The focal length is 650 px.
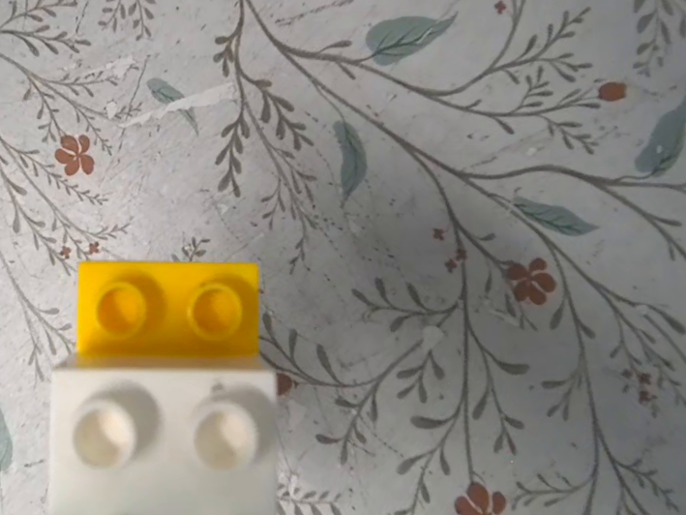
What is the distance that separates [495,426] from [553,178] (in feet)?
0.271

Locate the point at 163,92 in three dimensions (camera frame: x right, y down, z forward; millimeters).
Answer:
(-63, -54, 218)

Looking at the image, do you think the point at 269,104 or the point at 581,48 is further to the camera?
the point at 581,48

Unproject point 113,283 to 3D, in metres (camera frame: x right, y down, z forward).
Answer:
(-0.036, 0.004, 0.097)

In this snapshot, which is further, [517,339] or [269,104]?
[517,339]

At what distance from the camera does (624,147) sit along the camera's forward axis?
10.23 inches

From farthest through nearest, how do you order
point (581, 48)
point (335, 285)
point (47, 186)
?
point (581, 48) > point (335, 285) > point (47, 186)

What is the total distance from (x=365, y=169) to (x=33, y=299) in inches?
4.87

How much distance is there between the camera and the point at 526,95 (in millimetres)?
251

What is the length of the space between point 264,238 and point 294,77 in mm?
54

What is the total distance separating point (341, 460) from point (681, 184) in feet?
0.489

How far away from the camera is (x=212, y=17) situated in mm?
222

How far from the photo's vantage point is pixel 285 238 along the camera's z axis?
23.0cm

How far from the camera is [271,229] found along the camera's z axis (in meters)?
0.229

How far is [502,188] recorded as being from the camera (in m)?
0.249

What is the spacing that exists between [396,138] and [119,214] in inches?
3.95

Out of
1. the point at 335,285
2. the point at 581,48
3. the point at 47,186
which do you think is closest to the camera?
the point at 47,186

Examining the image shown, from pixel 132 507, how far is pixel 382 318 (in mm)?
165

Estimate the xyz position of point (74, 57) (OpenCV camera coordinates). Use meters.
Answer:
(-0.094, -0.066, 0.210)

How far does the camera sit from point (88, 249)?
0.213 meters

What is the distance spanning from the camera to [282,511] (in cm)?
23.2

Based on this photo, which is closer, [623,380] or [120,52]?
[120,52]

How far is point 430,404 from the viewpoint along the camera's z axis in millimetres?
244
